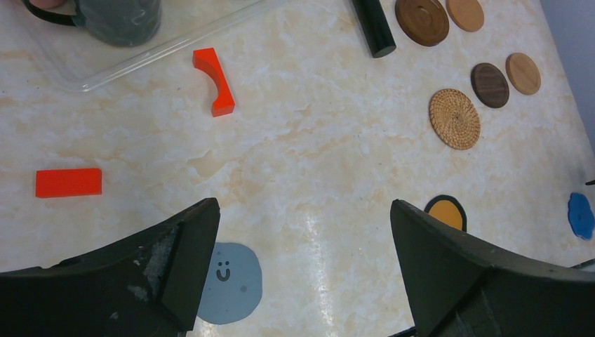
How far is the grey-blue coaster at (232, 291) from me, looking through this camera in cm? Its depth is about 32.7 centimeters.
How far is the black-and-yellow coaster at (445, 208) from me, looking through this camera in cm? Its depth is about 45.6 centimeters.
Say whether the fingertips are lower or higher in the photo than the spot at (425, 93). In the photo, the fingertips appear lower than the spot at (425, 93).
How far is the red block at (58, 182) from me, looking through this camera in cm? Its depth is about 28.5 centimeters.
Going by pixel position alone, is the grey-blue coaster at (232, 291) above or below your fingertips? The grey-blue coaster at (232, 291) appears below the fingertips in the image.
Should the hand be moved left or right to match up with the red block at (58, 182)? Confirmed: left.
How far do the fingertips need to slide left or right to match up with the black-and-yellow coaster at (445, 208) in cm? From here, 21.6 centimeters right.
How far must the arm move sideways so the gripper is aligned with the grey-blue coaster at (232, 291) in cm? Approximately 7.6 centimeters left.
